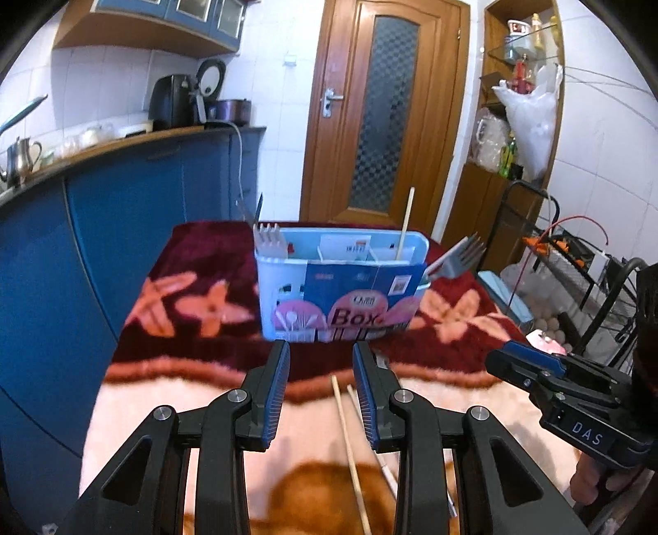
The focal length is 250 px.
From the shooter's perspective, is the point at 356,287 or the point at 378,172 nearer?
the point at 356,287

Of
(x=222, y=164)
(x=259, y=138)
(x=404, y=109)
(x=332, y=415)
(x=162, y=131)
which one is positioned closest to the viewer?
(x=332, y=415)

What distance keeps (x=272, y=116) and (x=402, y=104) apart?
0.758 metres

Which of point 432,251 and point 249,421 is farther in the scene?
point 432,251

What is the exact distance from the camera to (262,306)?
250mm

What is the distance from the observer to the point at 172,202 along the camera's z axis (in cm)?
73.3

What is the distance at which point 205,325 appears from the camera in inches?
11.39

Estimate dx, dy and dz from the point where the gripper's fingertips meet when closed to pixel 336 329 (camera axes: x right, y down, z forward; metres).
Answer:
(0.014, 0.017, 0.141)

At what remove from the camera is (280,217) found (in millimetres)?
1630

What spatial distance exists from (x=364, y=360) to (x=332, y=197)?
4.883ft

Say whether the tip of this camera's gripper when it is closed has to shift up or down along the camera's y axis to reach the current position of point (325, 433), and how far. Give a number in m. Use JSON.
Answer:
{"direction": "down", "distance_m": 0.095}

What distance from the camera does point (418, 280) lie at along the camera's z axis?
252 millimetres

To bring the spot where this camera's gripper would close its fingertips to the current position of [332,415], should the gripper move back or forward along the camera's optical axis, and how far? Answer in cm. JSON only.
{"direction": "forward", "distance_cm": 7.5}

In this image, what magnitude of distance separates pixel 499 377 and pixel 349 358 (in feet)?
0.522

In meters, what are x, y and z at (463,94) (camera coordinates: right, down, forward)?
(0.812, -1.084, 1.002)

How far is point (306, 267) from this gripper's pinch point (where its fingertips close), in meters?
0.100

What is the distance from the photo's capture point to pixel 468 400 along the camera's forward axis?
0.724ft

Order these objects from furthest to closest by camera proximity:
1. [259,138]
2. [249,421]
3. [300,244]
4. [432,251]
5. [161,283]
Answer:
[259,138], [432,251], [161,283], [300,244], [249,421]

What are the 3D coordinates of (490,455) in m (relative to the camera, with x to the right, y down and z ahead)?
(0.046, 0.048, 0.046)

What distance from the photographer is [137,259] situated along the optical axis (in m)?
0.612

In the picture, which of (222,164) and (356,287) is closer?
(356,287)

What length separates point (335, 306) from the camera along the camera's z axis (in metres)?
0.248

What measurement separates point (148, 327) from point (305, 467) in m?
0.256

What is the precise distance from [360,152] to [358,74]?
0.479 meters

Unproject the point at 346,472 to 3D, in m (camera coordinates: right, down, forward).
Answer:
(0.019, 0.153, 0.161)

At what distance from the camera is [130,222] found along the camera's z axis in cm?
54.8

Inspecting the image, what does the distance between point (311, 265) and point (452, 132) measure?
58.41 inches
